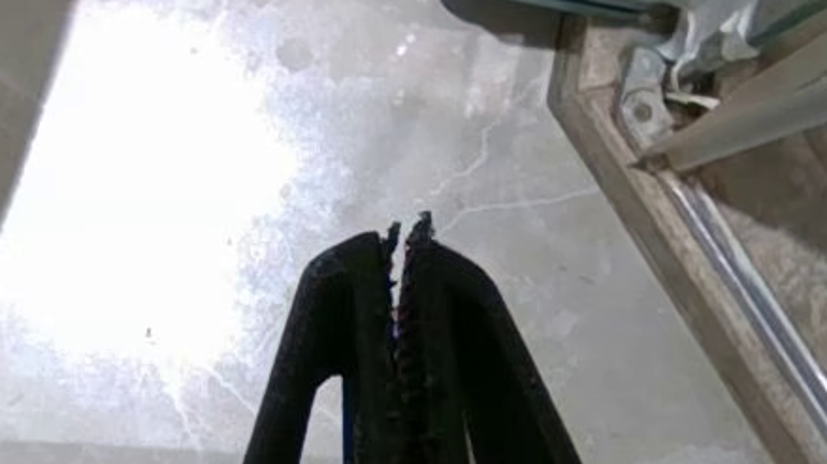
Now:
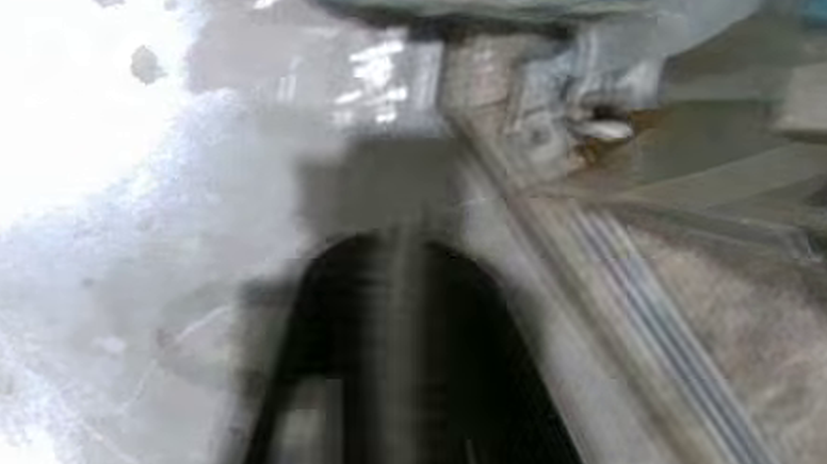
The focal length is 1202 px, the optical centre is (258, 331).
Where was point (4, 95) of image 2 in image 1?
[172, 72]
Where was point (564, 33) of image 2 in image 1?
[668, 21]
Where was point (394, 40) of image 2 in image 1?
[516, 44]
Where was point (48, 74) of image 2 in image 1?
[211, 57]
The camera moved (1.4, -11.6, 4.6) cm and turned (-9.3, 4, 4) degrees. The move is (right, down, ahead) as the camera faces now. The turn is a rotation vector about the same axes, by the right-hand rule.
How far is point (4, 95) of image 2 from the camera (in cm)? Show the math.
Same point in image 1: (172, 72)
Lens distortion: small
Corrected for the turn = (172, 72) rotated by (9.3, -4, -4) degrees = (54, -134)
Parallax in y = -134 - 95 = -229 px
Pixels from centre = -134 - 331 = -465 px
Depth = (focal length * move down - pixels from centre * move ahead) / parallax = (1202 * (-11.6) - (-465) * 4.6) / (-229) = (-13943.2 - (-2139)) / (-229) = -11804.2 / (-229) = 51.5 cm
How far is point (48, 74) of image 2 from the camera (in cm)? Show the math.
Same point in image 1: (211, 57)
Lens distortion: small
Corrected for the turn = (211, 57) rotated by (9.3, -4, -4) degrees = (95, -153)
Parallax in y = -153 - 74 = -227 px
Pixels from centre = -153 - 331 = -484 px
Depth = (focal length * move down - pixels from centre * move ahead) / parallax = (1202 * (-11.6) - (-484) * 4.6) / (-227) = (-13943.2 - (-2226.4)) / (-227) = -11716.8 / (-227) = 51.6 cm
